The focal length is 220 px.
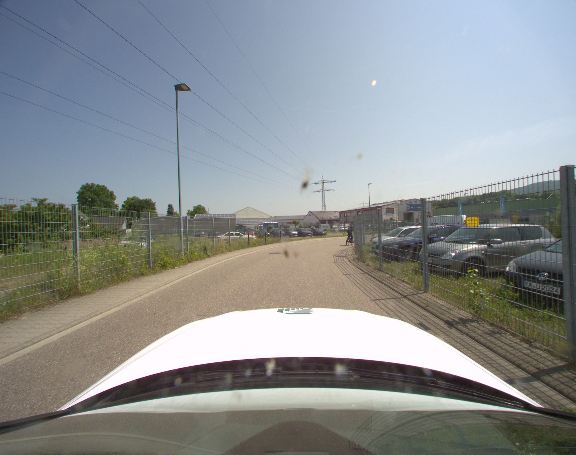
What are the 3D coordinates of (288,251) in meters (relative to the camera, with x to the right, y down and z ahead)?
(-0.25, 1.61, 13.97)

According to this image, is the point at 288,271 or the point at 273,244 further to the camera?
the point at 273,244

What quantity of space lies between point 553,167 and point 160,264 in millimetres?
9731

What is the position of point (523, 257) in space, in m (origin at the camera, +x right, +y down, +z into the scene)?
(2.91, 0.39, 2.71)

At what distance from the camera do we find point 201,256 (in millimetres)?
10858

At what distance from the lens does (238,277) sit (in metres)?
6.69

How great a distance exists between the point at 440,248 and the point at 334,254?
26.7ft

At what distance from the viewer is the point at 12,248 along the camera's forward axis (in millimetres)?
10716

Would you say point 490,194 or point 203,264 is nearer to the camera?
point 490,194

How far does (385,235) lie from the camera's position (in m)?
6.86

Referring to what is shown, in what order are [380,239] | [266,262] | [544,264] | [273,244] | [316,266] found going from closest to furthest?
[544,264], [380,239], [316,266], [266,262], [273,244]

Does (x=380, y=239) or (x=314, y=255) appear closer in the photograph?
(x=380, y=239)

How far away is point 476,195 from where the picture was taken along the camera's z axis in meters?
3.42

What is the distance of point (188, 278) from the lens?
6.68m

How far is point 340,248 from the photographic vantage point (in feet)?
52.3

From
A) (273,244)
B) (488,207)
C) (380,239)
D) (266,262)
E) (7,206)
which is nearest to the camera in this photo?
(380,239)

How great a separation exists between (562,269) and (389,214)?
4.21 m

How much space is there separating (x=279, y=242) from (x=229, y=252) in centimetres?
740

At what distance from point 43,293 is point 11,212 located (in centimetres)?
1181

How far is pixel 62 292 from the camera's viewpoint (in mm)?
4716

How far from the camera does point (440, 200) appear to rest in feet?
13.9

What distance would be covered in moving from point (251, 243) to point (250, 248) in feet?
6.33

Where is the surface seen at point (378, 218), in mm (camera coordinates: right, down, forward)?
(2913, -240, 7237)
